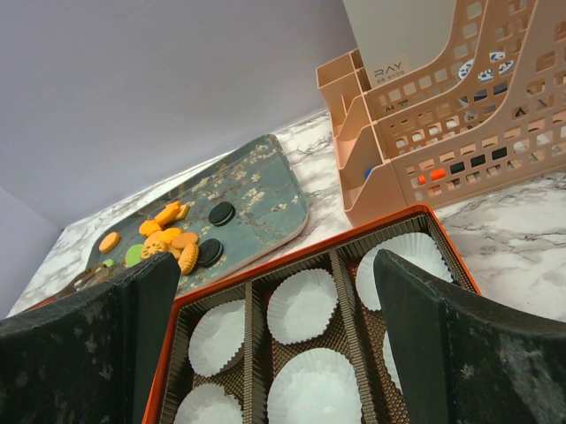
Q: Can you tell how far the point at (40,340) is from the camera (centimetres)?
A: 6.9 centimetres
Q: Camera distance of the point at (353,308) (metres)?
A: 0.324 metres
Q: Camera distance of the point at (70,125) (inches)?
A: 28.9 inches
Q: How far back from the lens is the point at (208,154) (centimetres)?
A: 77.2 centimetres
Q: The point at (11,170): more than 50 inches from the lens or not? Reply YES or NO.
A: NO
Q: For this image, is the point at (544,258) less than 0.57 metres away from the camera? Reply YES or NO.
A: YES
